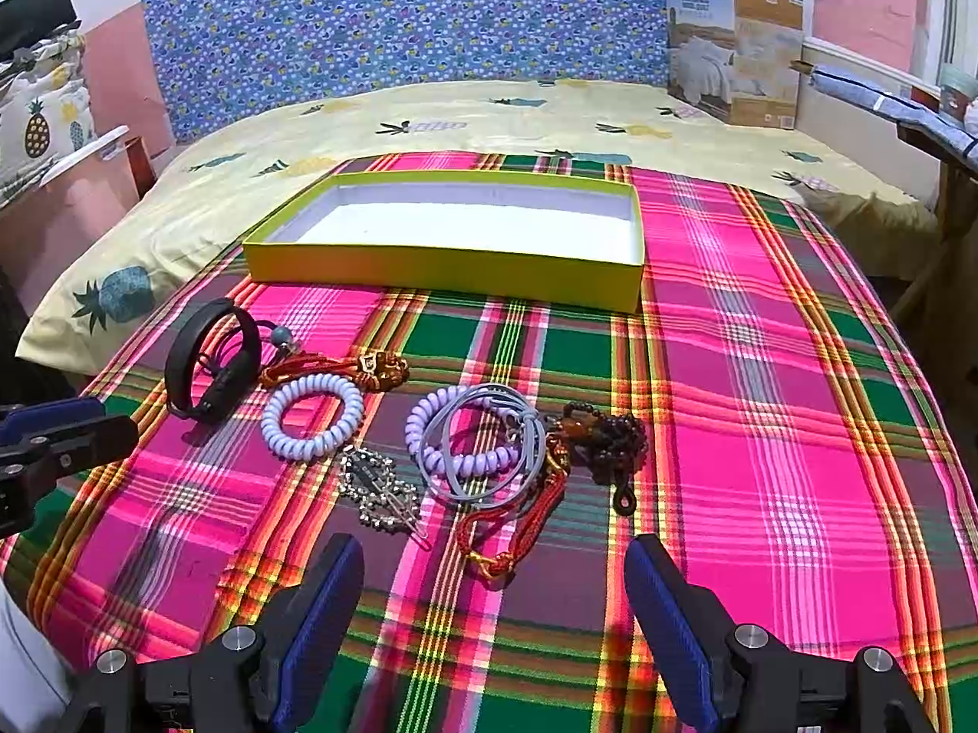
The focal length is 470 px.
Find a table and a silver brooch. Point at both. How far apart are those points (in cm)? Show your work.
Table: at (763, 384), depth ≈ 23.5 cm
Silver brooch: at (377, 485), depth ≈ 19.4 cm
Gap in the image plane ≈ 20.8 cm
Depth gap = 23.5 − 19.4 = 4.1 cm
Distance = √(gap in the image plane² + depth gap²) = √(20.8² + 4.1²) = 21.2 cm
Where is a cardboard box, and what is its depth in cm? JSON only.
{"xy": [736, 50], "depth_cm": 90.8}
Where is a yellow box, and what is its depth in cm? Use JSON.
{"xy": [441, 267], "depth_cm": 27.7}
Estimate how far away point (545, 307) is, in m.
0.279
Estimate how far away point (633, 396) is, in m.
0.229
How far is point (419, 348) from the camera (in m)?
0.256
